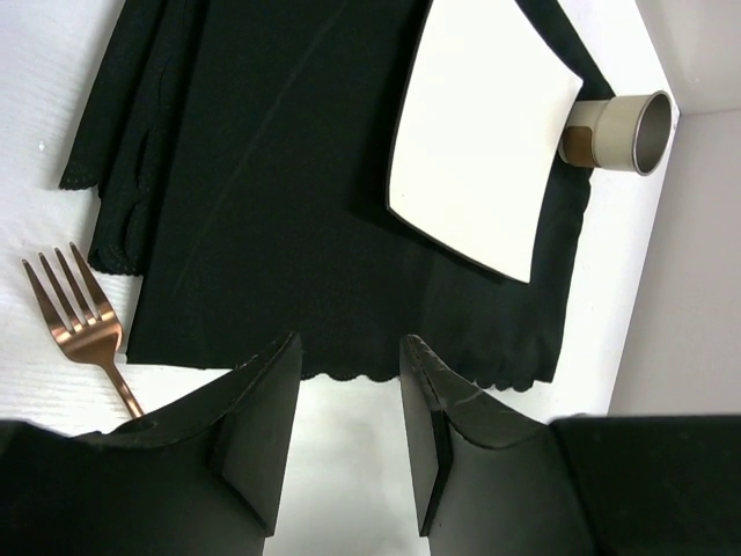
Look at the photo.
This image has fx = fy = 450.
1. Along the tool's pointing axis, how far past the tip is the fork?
About 32 millimetres
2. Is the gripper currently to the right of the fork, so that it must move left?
Yes
